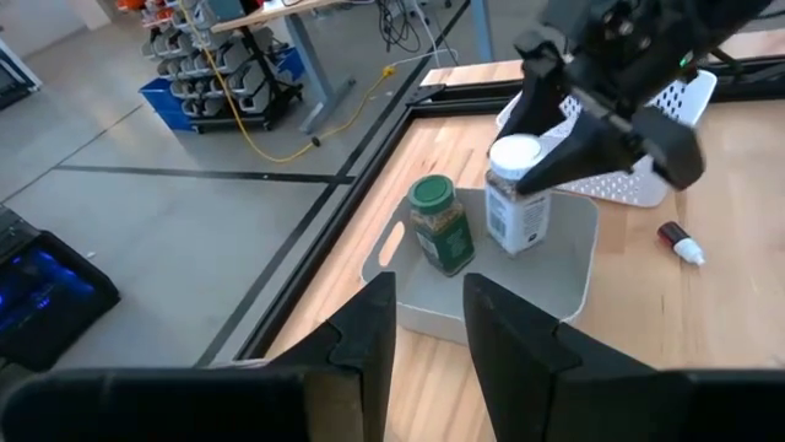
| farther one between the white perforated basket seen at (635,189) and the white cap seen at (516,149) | The white perforated basket. |
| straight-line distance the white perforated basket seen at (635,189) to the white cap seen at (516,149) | 0.186 meters. |
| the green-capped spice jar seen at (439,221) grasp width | 0.052 meters. |
